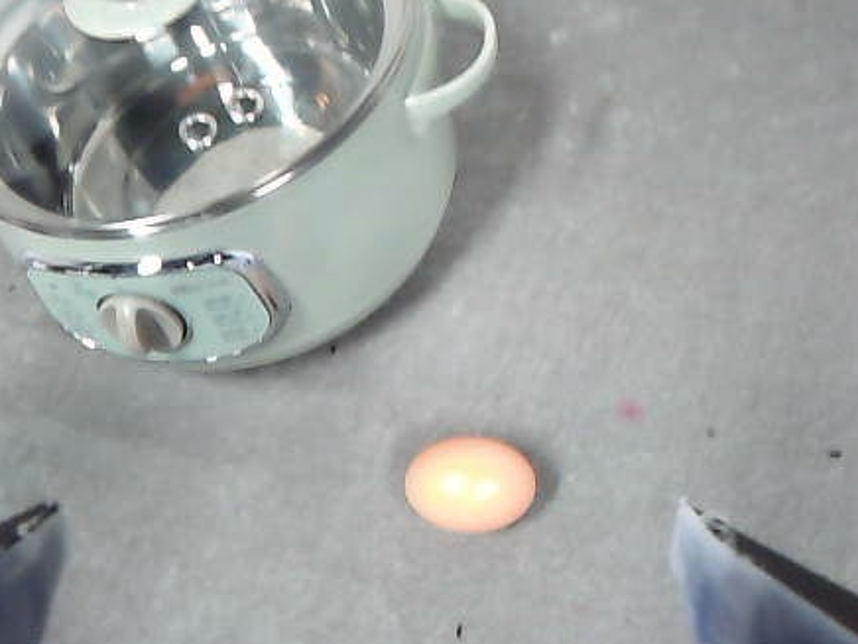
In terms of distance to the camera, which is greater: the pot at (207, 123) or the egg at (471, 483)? The pot, it's more distant.
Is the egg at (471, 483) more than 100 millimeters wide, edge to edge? No
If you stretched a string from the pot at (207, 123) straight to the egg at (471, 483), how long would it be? The distance is about 26.2 centimeters.
